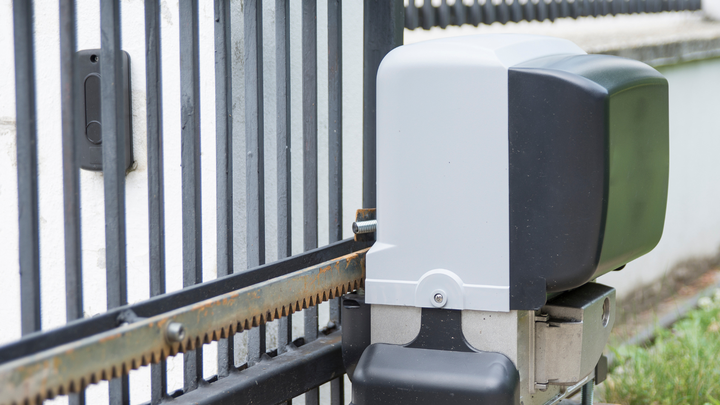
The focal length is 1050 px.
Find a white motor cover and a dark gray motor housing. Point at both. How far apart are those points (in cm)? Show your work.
White motor cover: at (447, 170), depth ≈ 85.2 cm
Dark gray motor housing: at (583, 169), depth ≈ 81.4 cm
Difference across the image ≈ 10.3 cm
Depth difference = 85.2 - 81.4 = 3.8 cm
Distance = √(difference across the image² + depth difference²) = √(10.3² + 3.8²) = 11.0 cm
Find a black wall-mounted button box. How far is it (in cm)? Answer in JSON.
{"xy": [95, 111], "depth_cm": 101.8}
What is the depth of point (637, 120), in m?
0.862
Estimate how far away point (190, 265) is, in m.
0.904
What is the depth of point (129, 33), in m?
1.090
